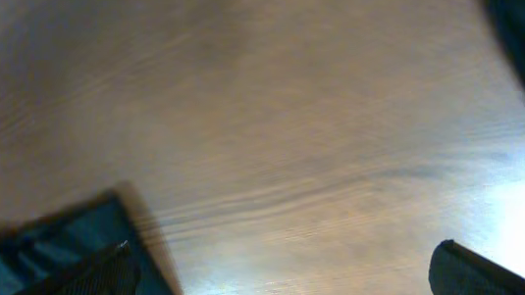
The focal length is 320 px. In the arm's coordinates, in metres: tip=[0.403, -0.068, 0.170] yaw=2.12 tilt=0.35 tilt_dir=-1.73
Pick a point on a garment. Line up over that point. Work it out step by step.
Garment: at (60, 245)
Where the gripper would land: (340, 141)
Gap right in the picture ≈ -0.319 m
Gap up in the picture ≈ -0.145 m
Picture right, in the arm's axes = (cos(yaw), sin(yaw)) = (cos(2.12), sin(2.12)) = (-0.522, 0.853)
Picture up, in the arm's axes = (-sin(yaw), cos(yaw)) = (-0.853, -0.522)
Move = gap right · picture right + gap up · picture up = -0.319 · (-0.522, 0.853) + (-0.145) · (-0.853, -0.522) = (0.290, -0.196) m
Goal = tip + move = (0.403, -0.068) + (0.290, -0.196) = (0.693, -0.264) m
Length of the move = √(0.290² + (-0.196)²) = 0.350 m
Lined up to begin with (within 0.02 m)? 0.350 ≥ 0.02, so no
